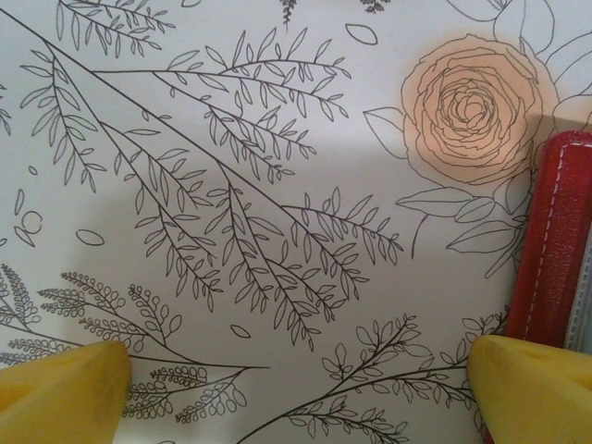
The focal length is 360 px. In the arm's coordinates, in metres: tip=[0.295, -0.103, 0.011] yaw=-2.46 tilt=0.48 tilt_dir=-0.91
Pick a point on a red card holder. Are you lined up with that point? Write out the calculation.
Red card holder: pixel (560, 217)
Spot straight below the gripper: (306, 353)
Gap right in the picture ≈ 0.061 m
Gap up in the picture ≈ 0.034 m
Picture right, in the arm's axes = (cos(yaw), sin(yaw)) = (cos(-2.46), sin(-2.46)) = (-0.777, -0.630)
Picture up, in the arm's axes = (-sin(yaw), cos(yaw)) = (0.630, -0.777)
Move = gap right × picture right + gap up × picture up = 0.061 × (-0.777, -0.630) + 0.034 × (0.630, -0.777) = (-0.026, -0.065) m
Goal = tip + move = (0.295, -0.103) + (-0.026, -0.065) = (0.269, -0.168) m
Distance to move = √((-0.026)² + (-0.065)²) = 0.070 m
Lined up (within 0.02 m)? 0.070 ≥ 0.02, so no
